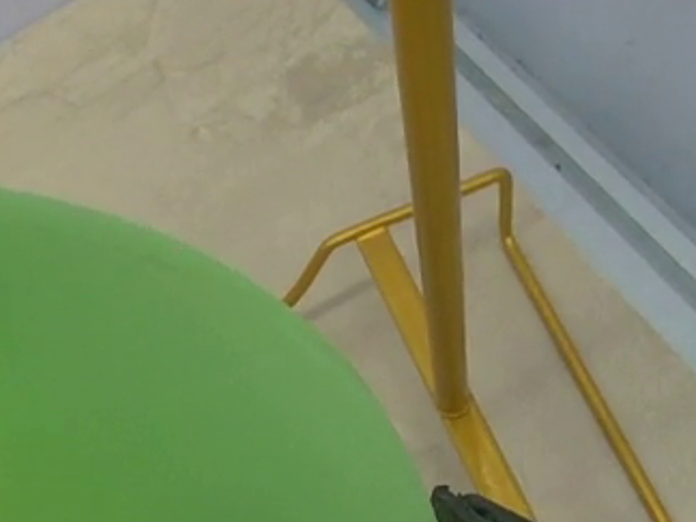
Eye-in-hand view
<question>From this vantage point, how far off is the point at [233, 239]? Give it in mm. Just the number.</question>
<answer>402</answer>
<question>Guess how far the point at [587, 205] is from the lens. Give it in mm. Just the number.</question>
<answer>402</answer>
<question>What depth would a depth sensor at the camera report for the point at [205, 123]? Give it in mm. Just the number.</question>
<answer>439</answer>
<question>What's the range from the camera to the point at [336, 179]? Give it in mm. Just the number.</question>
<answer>410</answer>
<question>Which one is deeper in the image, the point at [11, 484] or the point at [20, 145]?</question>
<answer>point at [20, 145]</answer>
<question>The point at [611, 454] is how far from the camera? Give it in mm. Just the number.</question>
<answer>331</answer>
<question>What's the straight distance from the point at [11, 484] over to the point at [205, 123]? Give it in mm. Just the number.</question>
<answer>378</answer>
